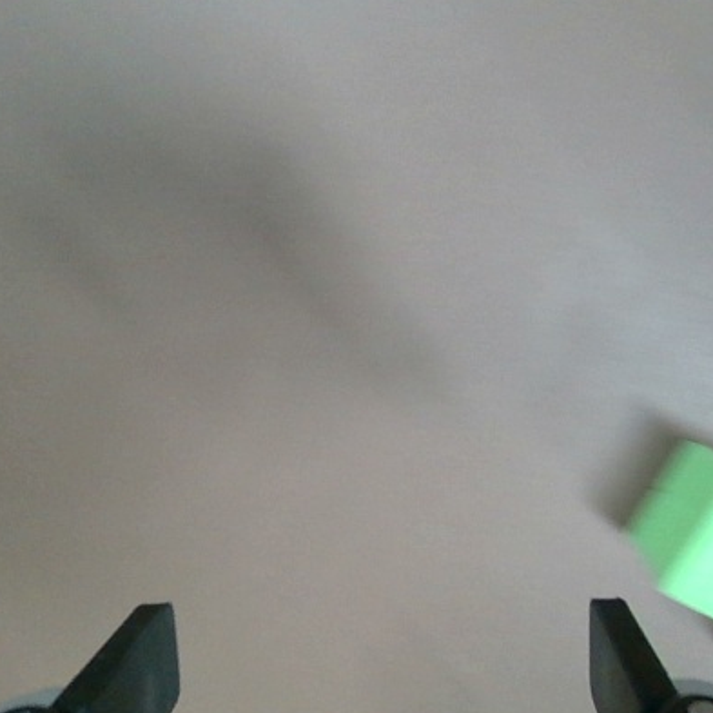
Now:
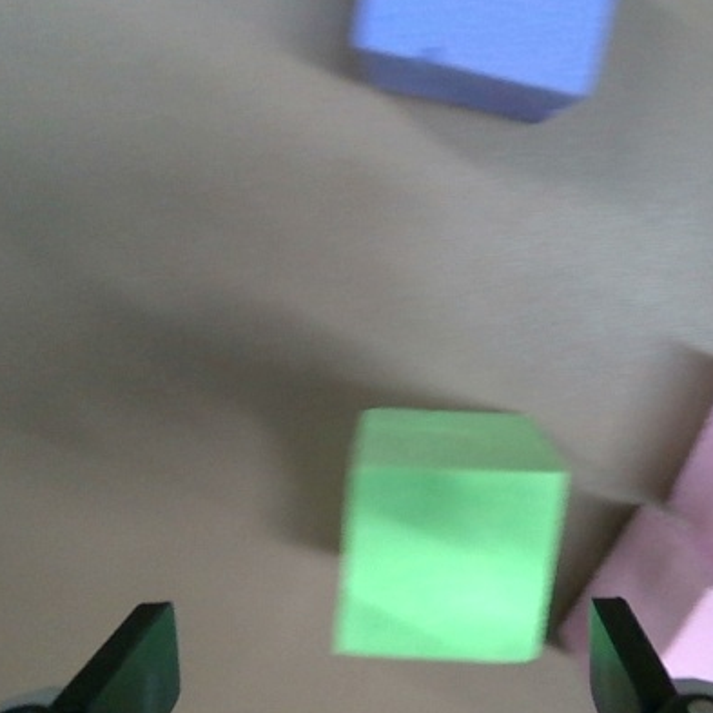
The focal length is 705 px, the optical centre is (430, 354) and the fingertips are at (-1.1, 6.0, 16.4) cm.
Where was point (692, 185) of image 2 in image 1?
out of view
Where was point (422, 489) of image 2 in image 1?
out of view
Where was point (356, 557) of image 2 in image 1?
[706, 534]
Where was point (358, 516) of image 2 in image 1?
out of view
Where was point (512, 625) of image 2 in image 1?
out of view
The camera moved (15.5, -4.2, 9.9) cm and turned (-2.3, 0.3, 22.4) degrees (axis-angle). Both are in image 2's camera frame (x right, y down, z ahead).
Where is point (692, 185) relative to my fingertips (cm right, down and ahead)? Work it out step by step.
Match in image 1: out of view, so can't triangulate
Depth ~ 24.3 cm
Right of the camera = (x - centre x) * depth / focal length = (692 - 430) * 24.3 / 705 = 9.0 cm
Down from the camera = (y - centre y) * depth / focal length = (185 - 354) * 24.3 / 705 = -5.8 cm
From the fingertips = (right, down, depth) - fingertips = (9.0, -5.8, 24.3) - (-1.1, 6.0, 16.4) = (10.1, -11.8, 7.9) cm
Is that point where the fingertips would close? no
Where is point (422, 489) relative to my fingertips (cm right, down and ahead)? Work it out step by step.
Match in image 1: out of view, so can't triangulate
Depth ~ 19.7 cm
Right of the camera = (x - centre x) * depth / focal length = (422 - 430) * 19.7 / 705 = -0.2 cm
Down from the camera = (y - centre y) * depth / focal length = (489 - 354) * 19.7 / 705 = 3.8 cm
From the fingertips = (right, down, depth) - fingertips = (-0.2, 3.8, 19.7) - (-1.1, 6.0, 16.4) = (0.9, -2.2, 3.3) cm
Is that point where the fingertips would close? no
